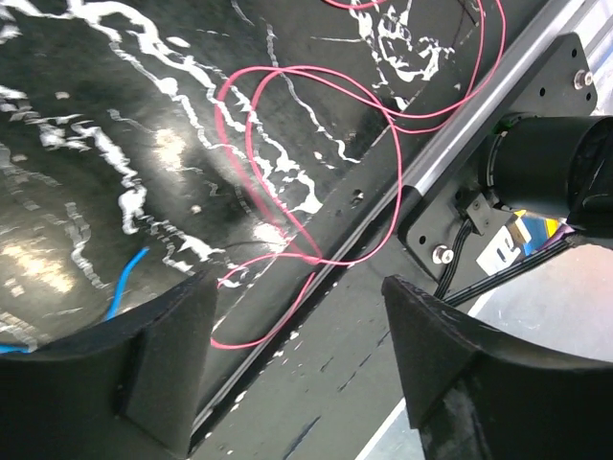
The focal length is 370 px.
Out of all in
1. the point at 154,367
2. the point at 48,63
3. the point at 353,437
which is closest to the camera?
the point at 154,367

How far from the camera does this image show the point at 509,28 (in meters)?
0.26

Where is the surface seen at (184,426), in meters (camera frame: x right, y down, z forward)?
(-0.033, 0.052, 0.100)

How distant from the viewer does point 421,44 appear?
22.5 cm

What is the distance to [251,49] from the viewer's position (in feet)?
0.60

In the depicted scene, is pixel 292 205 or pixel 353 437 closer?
pixel 292 205

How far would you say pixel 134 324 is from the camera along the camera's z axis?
8.6 cm

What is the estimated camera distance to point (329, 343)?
9.77 inches

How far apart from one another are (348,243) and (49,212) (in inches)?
6.51

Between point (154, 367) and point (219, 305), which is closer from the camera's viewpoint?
point (154, 367)

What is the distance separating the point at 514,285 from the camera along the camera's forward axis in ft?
1.05

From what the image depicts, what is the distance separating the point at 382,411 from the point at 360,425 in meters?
0.02

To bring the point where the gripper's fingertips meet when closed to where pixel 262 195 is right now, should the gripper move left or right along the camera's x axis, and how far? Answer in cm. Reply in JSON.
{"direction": "left", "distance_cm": 2.3}

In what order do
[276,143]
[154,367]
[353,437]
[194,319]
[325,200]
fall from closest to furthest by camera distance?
1. [154,367]
2. [194,319]
3. [276,143]
4. [325,200]
5. [353,437]

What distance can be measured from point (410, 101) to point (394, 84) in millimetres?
16

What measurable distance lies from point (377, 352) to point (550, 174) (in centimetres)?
15.8

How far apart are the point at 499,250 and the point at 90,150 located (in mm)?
288

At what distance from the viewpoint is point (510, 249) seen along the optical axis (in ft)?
1.00

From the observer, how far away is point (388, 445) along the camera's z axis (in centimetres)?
29.9

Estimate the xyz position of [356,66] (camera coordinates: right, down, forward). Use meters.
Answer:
(0.028, -0.095, 0.211)

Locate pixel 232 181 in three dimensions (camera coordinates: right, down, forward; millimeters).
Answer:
(-40, -27, 196)

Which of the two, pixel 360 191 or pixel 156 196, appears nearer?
pixel 156 196

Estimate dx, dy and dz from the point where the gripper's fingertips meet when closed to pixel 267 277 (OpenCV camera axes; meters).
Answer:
(-0.022, 0.007, 0.072)

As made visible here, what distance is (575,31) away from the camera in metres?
0.28

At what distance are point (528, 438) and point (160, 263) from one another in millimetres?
172

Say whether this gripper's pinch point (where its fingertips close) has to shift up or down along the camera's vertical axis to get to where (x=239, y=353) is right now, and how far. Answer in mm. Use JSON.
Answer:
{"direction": "down", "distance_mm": 54}

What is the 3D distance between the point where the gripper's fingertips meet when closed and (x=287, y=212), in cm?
7.3
